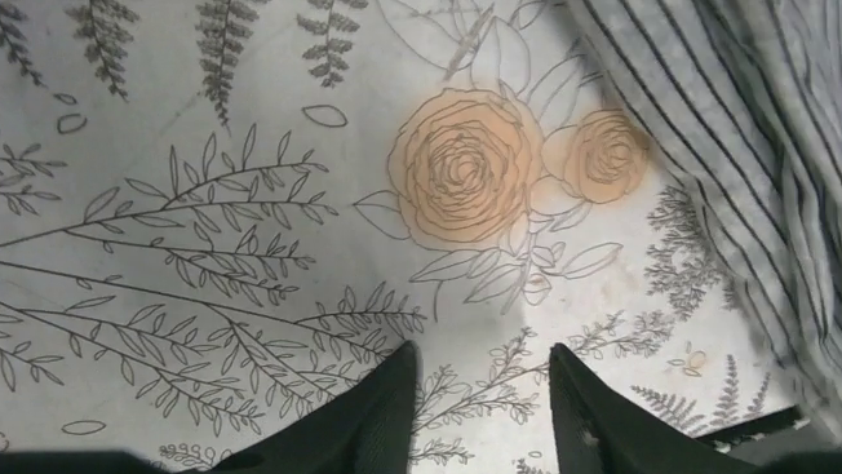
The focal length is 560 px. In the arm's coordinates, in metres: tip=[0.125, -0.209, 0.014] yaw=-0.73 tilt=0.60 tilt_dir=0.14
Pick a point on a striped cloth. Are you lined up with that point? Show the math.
Striped cloth: pixel (757, 57)
Spot straight below the gripper: (471, 336)
Offset right in the picture ≈ 0.076 m
Offset up in the picture ≈ 0.074 m
Picture right, in the arm's axes = (cos(yaw), sin(yaw)) = (cos(-0.73), sin(-0.73)) = (0.745, -0.667)
Picture up, in the arm's axes = (-sin(yaw), cos(yaw)) = (0.667, 0.745)
Move = offset right × picture right + offset up × picture up = 0.076 × (0.745, -0.667) + 0.074 × (0.667, 0.745) = (0.106, 0.004) m
Target = tip + move = (0.125, -0.209) + (0.106, 0.004) = (0.231, -0.205) m
Length of the move = √(0.106² + 0.004²) = 0.106 m
Lined up (within 0.02 m)? 0.106 ≥ 0.02, so no
